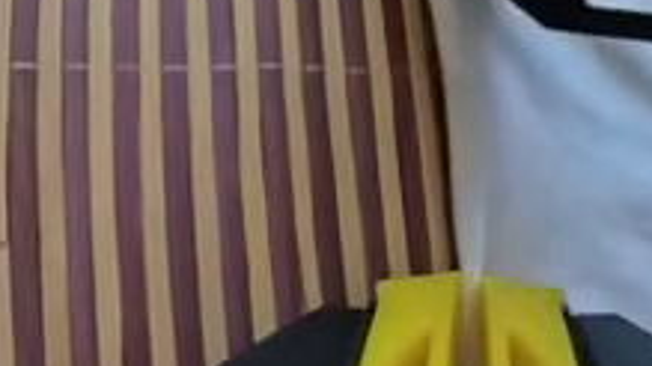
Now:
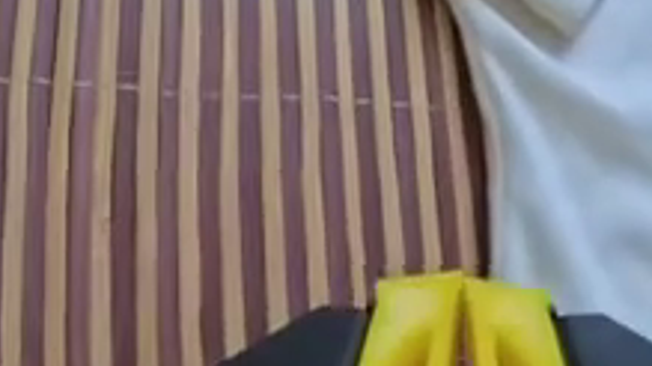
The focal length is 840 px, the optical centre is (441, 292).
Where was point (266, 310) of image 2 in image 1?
[199, 330]
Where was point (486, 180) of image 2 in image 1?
[450, 152]
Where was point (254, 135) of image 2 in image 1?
[180, 115]
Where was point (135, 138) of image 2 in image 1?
[34, 127]
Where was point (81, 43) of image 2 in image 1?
out of view
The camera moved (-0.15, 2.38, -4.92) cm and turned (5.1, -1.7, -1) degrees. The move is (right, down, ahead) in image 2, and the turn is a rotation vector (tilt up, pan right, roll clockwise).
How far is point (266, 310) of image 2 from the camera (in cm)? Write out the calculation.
Same point in image 1: (199, 330)
Lens distortion: small
Corrected for the turn = (199, 330) rotated by (-5.1, 1.7, 1) degrees = (223, 401)
Parallax in y = 401 - 310 = 91 px
Pixels from centre = 401 - 292 = 109 px
Depth = (focal length * move down - pixels from centre * move ahead) / parallax = (840 * 2.38 - 109 * (-4.92)) / 91 = (1999.2 - (-536.28)) / 91 = 2535.48 / 91 = 27.9 cm
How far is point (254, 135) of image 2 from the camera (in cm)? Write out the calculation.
Same point in image 1: (180, 115)
Lens distortion: too large to triangulate
Depth: about 28.4 cm
